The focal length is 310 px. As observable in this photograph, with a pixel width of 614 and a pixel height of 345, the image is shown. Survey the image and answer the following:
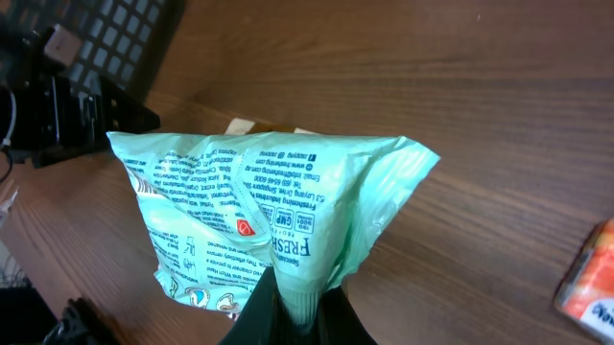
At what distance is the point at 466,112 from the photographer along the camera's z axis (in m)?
0.296

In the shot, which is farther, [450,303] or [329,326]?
[450,303]

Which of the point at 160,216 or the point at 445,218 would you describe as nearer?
the point at 160,216

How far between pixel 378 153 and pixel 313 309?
4.2cm

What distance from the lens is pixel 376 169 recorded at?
0.269 ft

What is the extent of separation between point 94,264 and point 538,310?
60.0 centimetres

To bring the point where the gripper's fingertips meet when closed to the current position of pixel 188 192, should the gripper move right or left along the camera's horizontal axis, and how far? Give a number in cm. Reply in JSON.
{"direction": "left", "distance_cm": 3.8}

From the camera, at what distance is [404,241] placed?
0.294m

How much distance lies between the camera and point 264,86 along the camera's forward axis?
429 mm

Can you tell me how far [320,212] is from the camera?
0.074 m

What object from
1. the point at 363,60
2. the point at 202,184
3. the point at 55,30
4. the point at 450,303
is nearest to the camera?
the point at 202,184

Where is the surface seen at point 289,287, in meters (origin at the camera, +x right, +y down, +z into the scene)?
(-0.004, 0.028, 0.075)

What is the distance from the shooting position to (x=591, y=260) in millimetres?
212

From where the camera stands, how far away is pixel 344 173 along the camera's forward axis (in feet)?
0.248

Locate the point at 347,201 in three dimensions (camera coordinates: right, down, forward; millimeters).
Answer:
(11, 8, 78)

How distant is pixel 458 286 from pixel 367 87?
0.221m

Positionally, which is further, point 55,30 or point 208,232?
point 55,30

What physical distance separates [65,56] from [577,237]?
47.7cm

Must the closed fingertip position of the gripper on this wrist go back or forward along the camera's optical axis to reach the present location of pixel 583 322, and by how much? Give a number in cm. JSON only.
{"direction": "forward", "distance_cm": 11.1}

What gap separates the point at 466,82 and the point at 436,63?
0.128ft

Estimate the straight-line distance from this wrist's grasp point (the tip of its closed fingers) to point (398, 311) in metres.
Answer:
0.226

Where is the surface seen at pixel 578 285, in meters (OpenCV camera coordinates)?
(0.189, 0.078, 0.212)

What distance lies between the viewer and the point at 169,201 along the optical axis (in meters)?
0.111

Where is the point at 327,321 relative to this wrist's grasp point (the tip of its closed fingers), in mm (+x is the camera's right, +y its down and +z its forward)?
(5, -4, -31)

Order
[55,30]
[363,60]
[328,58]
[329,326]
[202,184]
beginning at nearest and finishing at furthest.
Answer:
[329,326] → [202,184] → [55,30] → [363,60] → [328,58]

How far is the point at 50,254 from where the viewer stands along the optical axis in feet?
1.932
